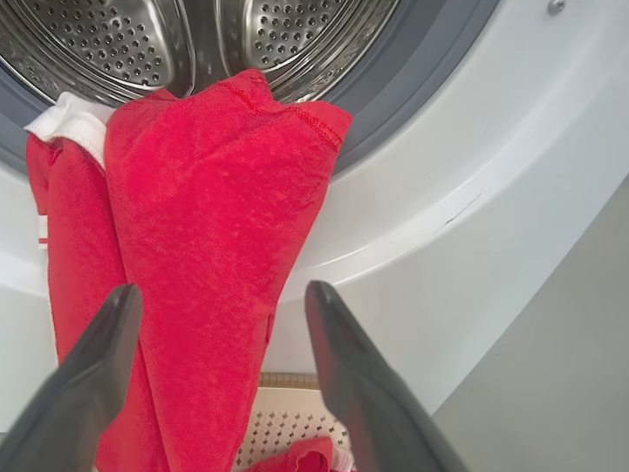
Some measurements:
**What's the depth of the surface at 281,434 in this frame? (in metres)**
0.409

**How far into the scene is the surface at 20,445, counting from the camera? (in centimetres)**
5.5

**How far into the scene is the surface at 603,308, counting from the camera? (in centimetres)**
78.0

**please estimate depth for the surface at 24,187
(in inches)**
9.1

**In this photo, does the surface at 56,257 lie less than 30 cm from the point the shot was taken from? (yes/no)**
yes

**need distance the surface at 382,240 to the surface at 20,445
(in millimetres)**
280

